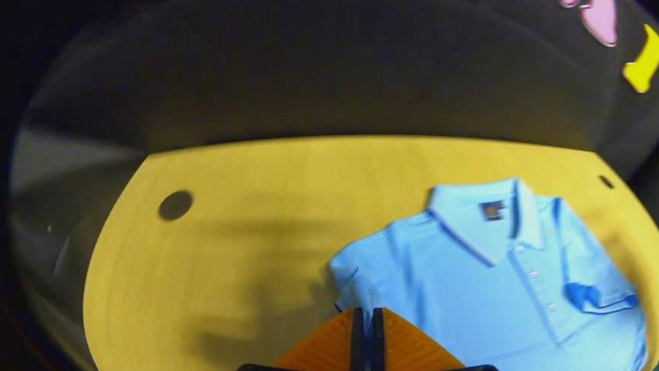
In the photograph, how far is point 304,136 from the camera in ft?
1.212

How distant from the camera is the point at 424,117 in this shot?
33.3 centimetres

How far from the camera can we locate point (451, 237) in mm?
228

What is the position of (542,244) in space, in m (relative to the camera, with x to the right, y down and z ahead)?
(0.251, 0.077, 0.202)

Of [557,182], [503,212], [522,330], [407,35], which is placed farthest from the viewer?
[557,182]

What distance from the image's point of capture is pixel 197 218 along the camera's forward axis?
26.8 cm

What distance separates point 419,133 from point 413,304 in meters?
0.298

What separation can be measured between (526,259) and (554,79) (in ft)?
1.049

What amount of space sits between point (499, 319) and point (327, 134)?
350mm

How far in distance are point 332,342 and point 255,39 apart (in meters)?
0.285

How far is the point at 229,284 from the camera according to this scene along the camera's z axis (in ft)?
0.665

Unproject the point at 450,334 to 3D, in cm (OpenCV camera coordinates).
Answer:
(9.3, 13.9, 14.7)

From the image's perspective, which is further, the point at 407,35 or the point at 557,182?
the point at 557,182

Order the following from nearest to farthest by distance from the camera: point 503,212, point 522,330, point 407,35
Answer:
point 522,330
point 407,35
point 503,212

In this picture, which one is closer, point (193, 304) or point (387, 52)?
point (193, 304)

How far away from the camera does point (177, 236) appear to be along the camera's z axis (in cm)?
24.6

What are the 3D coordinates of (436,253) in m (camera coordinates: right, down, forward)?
(0.102, 0.075, 0.214)

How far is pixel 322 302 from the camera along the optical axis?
0.190 meters

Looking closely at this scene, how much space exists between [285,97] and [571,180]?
546 mm

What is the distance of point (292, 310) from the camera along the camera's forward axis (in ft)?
0.603

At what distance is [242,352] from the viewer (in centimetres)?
15.0

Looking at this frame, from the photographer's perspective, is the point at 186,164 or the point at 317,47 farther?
the point at 186,164

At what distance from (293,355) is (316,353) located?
0.40 inches
